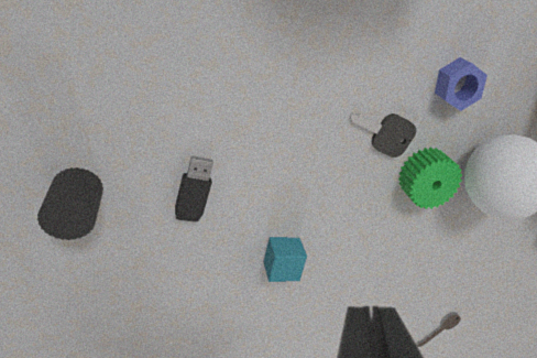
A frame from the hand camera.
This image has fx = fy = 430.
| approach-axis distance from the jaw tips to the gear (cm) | 17.3 |
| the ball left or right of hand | right |
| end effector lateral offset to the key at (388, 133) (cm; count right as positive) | 2.5 |
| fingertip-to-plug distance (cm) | 16.4 |
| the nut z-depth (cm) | 26.5 |
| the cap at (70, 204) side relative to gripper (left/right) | left |
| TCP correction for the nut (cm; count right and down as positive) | 7.5, -4.7 |
